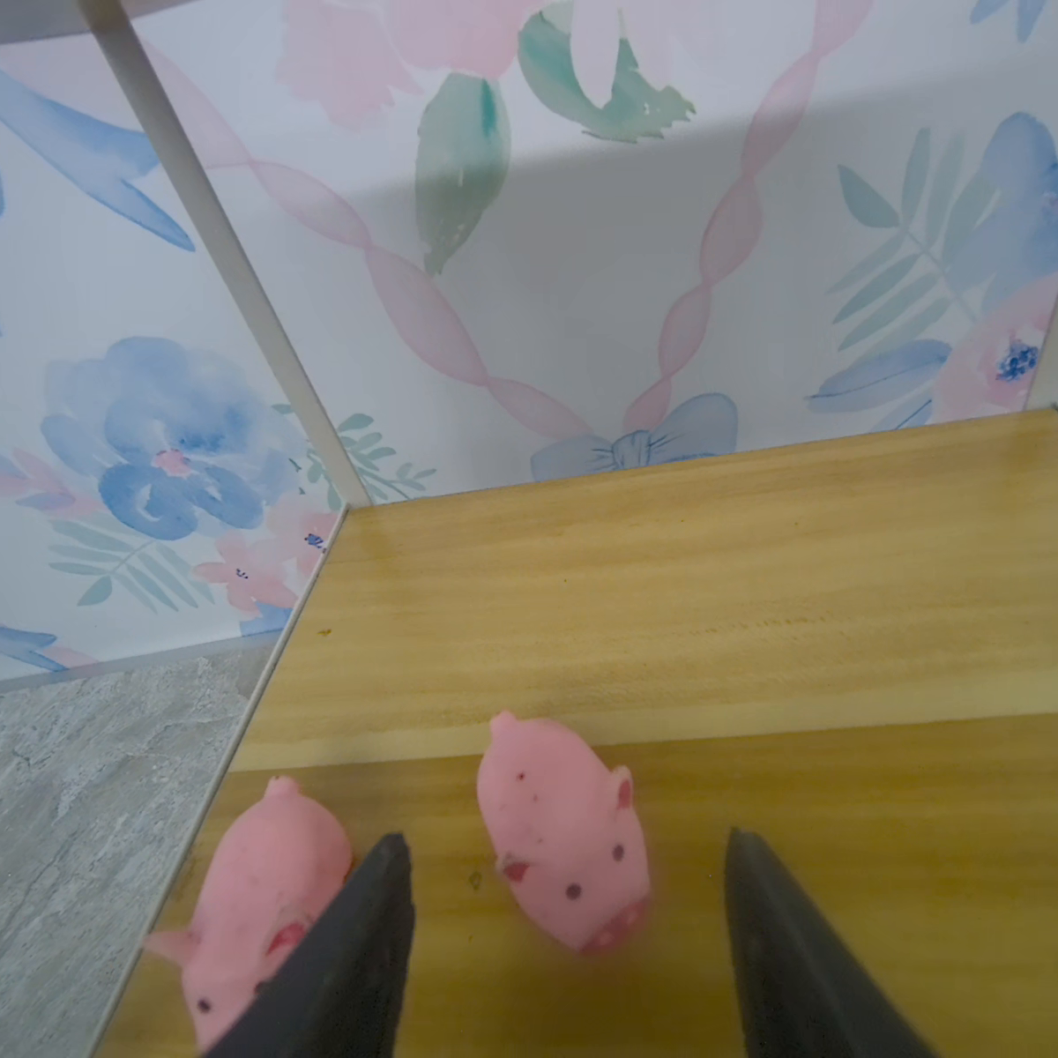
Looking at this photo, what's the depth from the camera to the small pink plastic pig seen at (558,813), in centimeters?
12.2 centimeters or so.
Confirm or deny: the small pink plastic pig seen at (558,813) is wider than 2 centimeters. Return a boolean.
True
